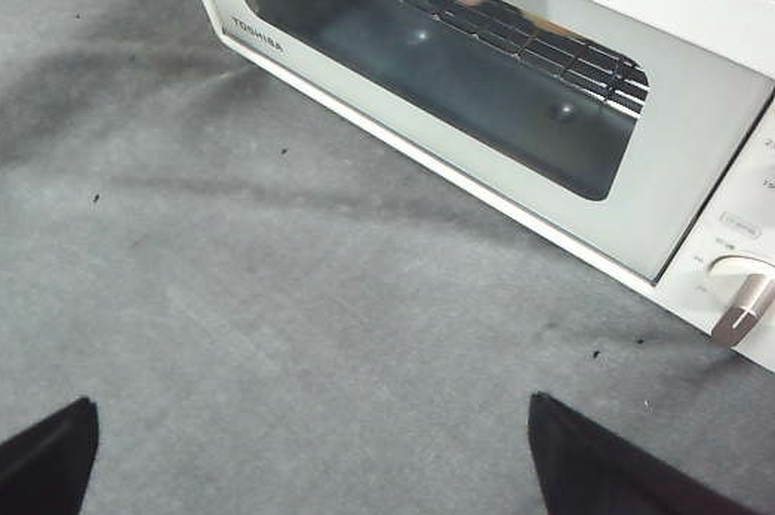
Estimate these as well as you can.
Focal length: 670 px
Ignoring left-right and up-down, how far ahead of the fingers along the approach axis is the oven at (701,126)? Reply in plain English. 11.6 centimetres ahead.
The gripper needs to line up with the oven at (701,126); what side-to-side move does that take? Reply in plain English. Something like 12.7 centimetres right.
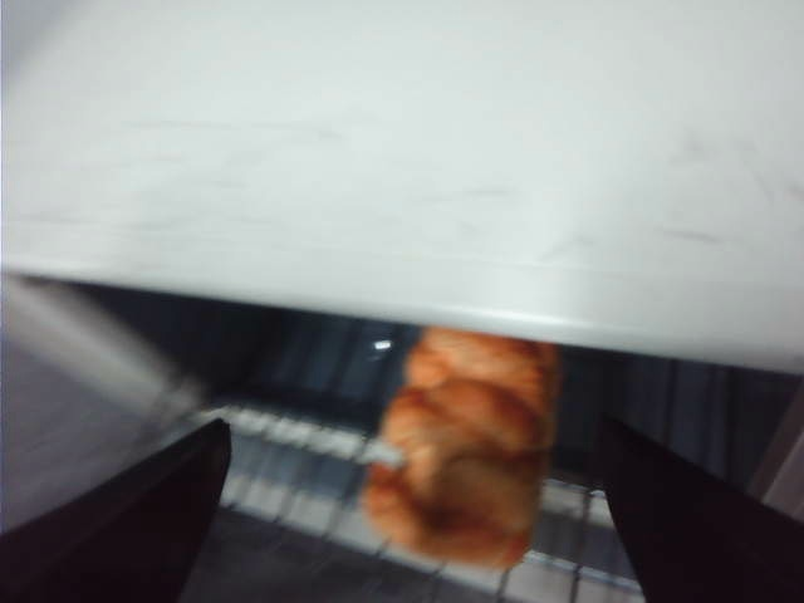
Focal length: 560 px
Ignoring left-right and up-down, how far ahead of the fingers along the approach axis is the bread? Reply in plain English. 4.2 centimetres ahead.
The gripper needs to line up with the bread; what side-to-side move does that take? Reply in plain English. Something like 1.6 centimetres right.
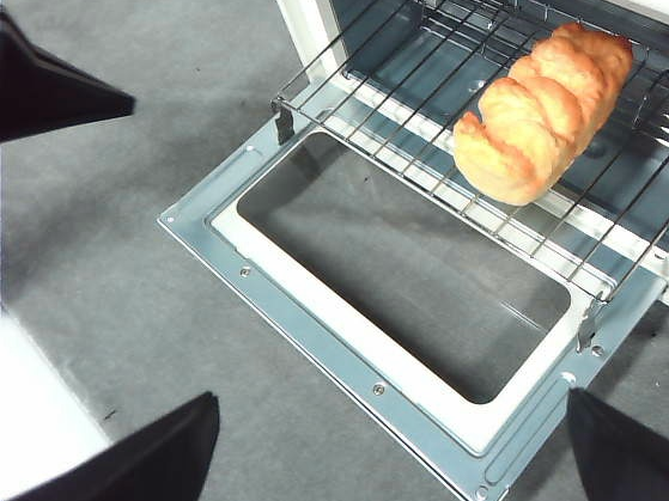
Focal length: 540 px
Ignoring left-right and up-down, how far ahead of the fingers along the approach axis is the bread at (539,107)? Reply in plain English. 16.8 centimetres ahead.
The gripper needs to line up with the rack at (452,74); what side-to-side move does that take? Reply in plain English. Something like 4.8 centimetres right.
